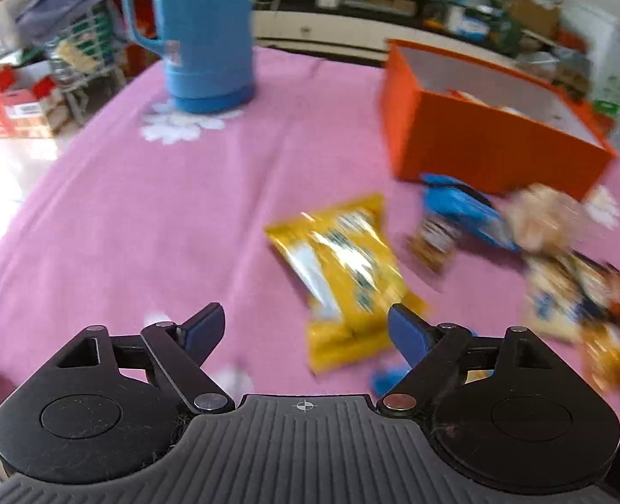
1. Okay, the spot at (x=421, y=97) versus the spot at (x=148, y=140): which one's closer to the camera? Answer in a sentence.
The nearer one is the spot at (x=421, y=97).
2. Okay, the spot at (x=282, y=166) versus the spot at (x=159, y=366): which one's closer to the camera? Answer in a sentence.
The nearer one is the spot at (x=159, y=366).
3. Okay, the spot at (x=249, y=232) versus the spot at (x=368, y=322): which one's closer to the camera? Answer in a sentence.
The nearer one is the spot at (x=368, y=322).
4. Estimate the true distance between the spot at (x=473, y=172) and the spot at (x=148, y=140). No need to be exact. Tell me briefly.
Somewhere around 364 mm.
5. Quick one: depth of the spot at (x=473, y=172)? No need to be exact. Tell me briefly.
283 mm, roughly.
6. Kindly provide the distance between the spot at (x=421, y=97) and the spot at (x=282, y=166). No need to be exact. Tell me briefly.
Around 150 mm, point to point.
